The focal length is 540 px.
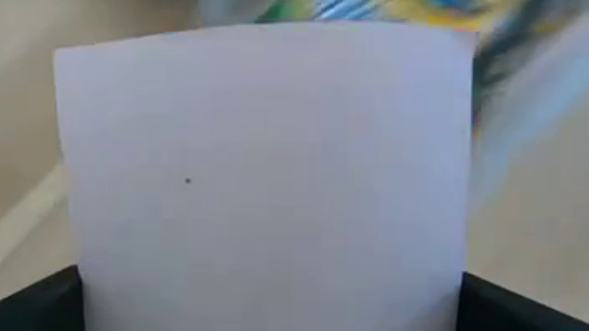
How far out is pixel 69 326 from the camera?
0.088 meters

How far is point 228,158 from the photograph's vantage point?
8.2 cm

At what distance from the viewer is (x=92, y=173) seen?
0.292 feet

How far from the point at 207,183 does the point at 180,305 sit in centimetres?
2.1

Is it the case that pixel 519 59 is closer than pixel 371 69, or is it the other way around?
pixel 371 69

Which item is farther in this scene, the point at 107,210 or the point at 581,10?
the point at 581,10

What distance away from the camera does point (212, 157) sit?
0.083 metres

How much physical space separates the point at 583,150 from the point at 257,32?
0.817ft

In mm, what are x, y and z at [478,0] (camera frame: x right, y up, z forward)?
(74, 67, 238)

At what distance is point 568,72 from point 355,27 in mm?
243

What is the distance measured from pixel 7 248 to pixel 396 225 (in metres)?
0.177

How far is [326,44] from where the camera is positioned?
8.3 cm

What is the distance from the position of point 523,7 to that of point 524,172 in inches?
3.06

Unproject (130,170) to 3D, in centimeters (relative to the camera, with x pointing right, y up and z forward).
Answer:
(-2.7, -0.1, 8.6)

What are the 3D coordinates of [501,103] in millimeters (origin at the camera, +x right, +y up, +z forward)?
(98, 29, 278)

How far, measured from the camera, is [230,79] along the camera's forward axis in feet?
0.267

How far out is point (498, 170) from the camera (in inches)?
10.61

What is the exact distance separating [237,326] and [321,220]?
0.072 feet

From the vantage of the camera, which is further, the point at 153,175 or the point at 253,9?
the point at 253,9

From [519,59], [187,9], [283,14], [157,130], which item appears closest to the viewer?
[157,130]

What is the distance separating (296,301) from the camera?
3.38 inches

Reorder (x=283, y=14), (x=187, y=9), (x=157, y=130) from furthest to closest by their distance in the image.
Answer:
1. (x=187, y=9)
2. (x=283, y=14)
3. (x=157, y=130)

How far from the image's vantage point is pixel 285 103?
0.269 ft
